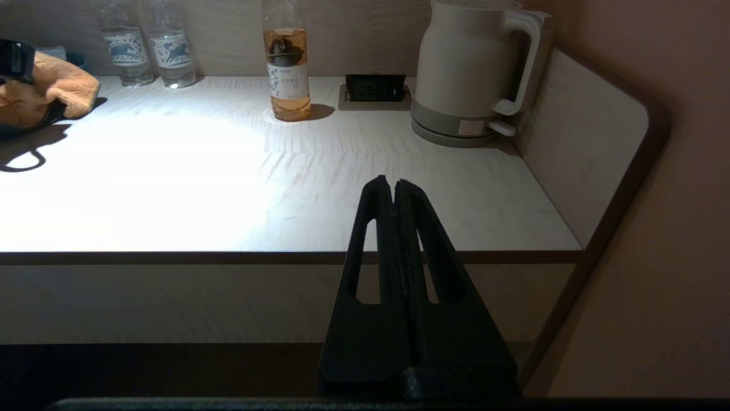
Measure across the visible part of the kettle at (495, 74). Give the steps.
Physical size ≈ 16.8 cm
Edges: (418, 64), (539, 81)
Size in the image = √((539 - 418)² + (81 - 64)²) = 122 px
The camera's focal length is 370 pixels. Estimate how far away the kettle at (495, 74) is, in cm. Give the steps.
Depth = focal length · physical size / size in the image = 370 · 16.8 / 122 = 51.0 cm
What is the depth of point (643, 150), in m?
0.320
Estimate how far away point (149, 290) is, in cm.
40.2
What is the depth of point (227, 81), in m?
0.761
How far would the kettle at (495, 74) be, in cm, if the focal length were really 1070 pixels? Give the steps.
Depth = focal length · physical size / size in the image = 1070 · 16.8 / 122 = 147.3 cm
